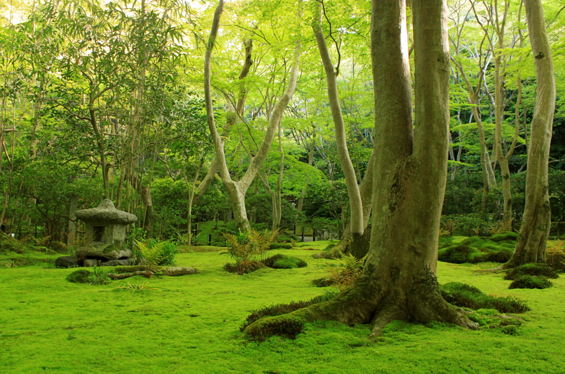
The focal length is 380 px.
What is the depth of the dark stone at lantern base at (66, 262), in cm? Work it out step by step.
Endpoints: (54, 262), (78, 262)
Real size ≈ 39.0 cm
Size in pixels = 78 - 54 = 24 px
Depth = focal length * real size / size in pixels = 380 * 39.0 / 24 = 617.5 cm
